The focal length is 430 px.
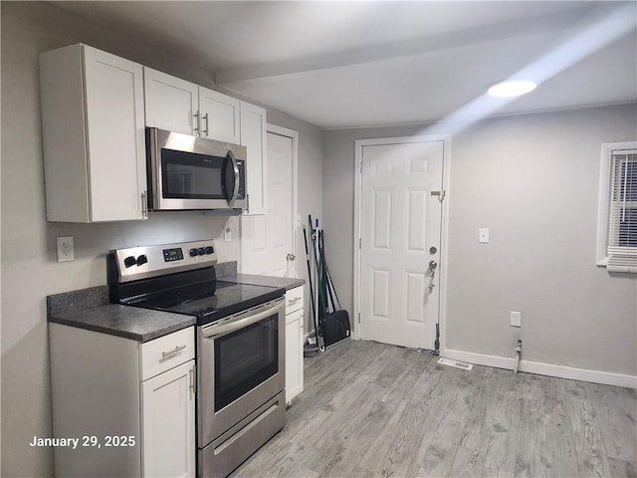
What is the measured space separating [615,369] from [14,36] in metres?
4.35

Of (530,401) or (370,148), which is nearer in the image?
(530,401)

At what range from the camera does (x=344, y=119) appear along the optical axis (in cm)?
390

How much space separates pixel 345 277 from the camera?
14.6 feet

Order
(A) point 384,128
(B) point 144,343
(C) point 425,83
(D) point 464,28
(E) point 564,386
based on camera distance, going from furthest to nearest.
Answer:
(A) point 384,128 > (E) point 564,386 > (C) point 425,83 > (D) point 464,28 > (B) point 144,343

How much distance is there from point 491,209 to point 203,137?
2522 mm

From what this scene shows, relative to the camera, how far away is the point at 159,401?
1.83m

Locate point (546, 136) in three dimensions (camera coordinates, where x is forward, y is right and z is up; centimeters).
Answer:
(346, 184, 82)

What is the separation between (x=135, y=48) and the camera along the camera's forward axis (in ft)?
7.65

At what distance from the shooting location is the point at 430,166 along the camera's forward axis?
3939 millimetres

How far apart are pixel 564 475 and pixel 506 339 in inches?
61.6

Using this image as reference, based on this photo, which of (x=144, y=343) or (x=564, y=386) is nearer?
(x=144, y=343)

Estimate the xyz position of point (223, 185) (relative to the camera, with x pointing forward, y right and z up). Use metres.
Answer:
(2.52, -0.56, 0.31)

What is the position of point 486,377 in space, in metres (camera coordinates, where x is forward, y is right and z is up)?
(3.49, 1.37, -1.13)

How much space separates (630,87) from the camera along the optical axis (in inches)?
109

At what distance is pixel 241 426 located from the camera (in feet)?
7.45

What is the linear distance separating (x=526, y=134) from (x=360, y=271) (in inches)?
76.1

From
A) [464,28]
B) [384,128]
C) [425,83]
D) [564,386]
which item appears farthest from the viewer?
[384,128]

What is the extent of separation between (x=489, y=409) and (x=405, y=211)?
1.86 meters

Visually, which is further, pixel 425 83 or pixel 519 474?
pixel 425 83

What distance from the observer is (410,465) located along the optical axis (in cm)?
230

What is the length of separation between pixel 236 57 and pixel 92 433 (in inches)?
83.3

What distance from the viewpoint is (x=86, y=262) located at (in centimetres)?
209
